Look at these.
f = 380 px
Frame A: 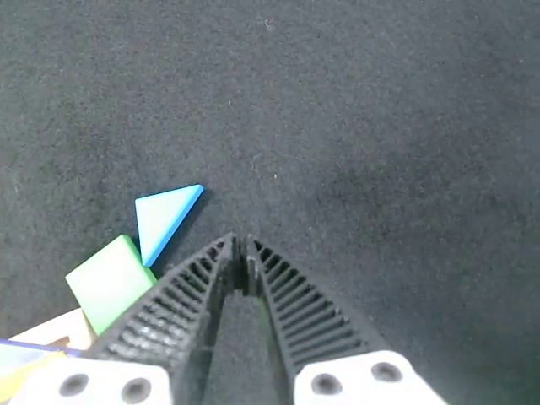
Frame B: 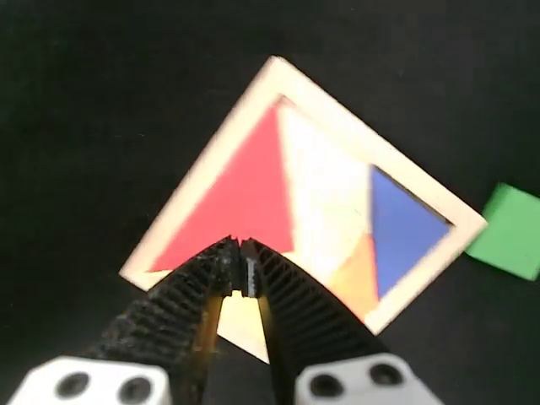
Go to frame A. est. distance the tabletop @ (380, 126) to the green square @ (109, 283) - 153 mm
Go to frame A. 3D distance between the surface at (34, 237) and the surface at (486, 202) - 227 mm
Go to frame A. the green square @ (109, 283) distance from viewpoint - 184 mm
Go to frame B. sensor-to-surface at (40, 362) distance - 203 mm
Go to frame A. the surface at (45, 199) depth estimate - 209 mm
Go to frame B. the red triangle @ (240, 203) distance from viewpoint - 175 mm
